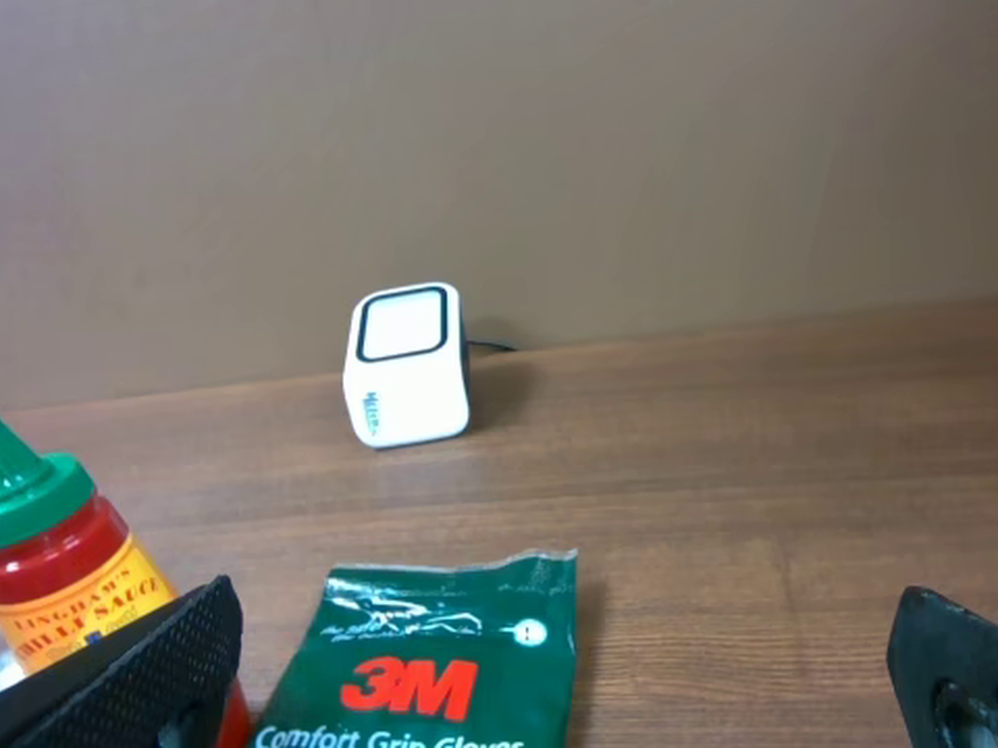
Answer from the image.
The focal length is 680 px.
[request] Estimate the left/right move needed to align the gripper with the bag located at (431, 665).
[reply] left 6.1 cm
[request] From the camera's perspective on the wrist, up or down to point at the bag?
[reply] down
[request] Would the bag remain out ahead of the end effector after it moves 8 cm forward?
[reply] yes
